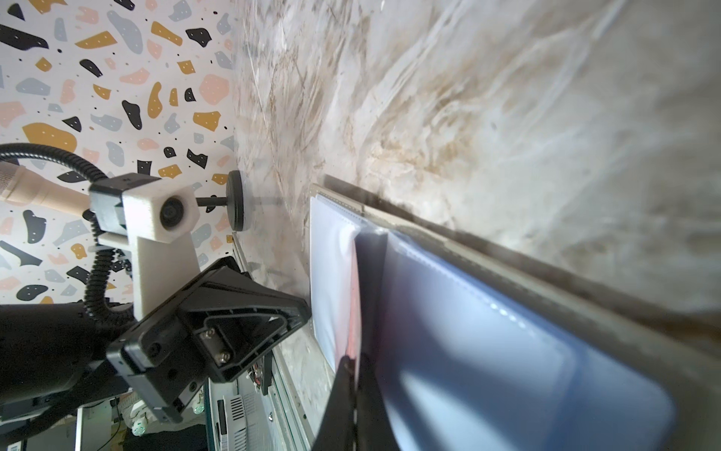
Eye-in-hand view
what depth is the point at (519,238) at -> roughly 6.3 centimetres
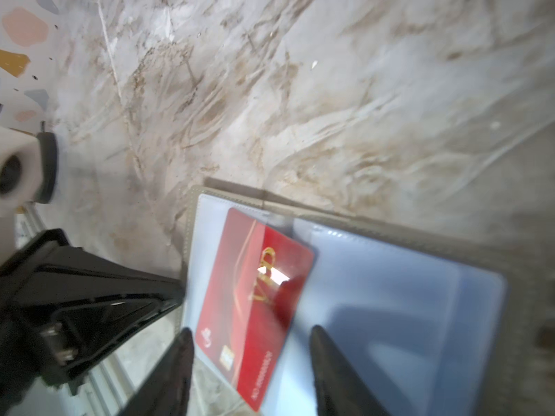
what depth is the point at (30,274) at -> roughly 11.2 centimetres
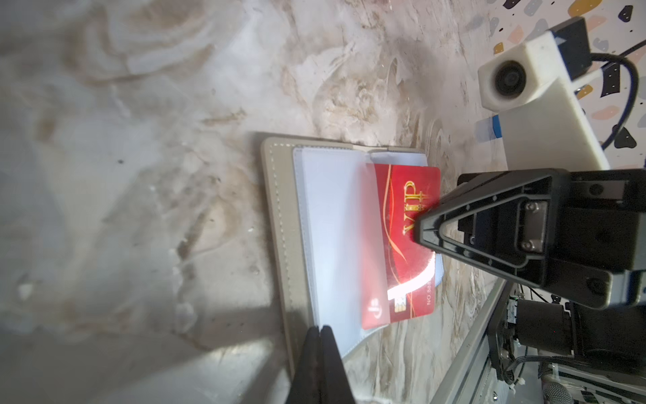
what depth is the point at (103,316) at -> roughly 6.1 centimetres
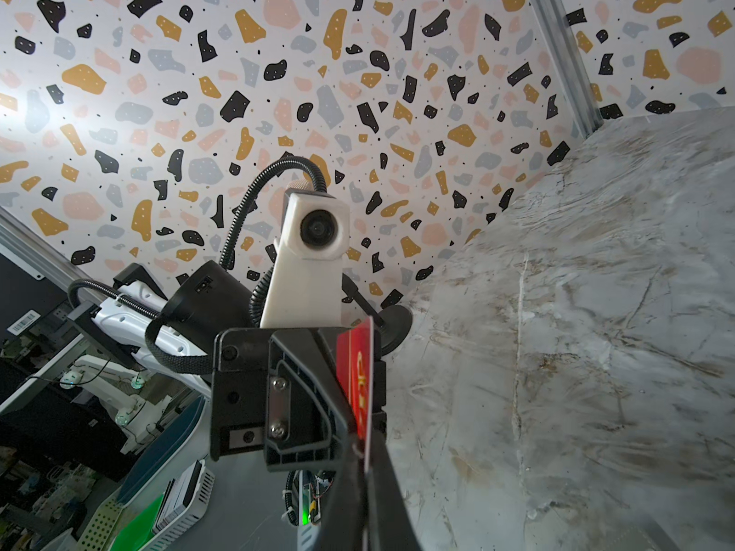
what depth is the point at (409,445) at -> roughly 41.0 centimetres
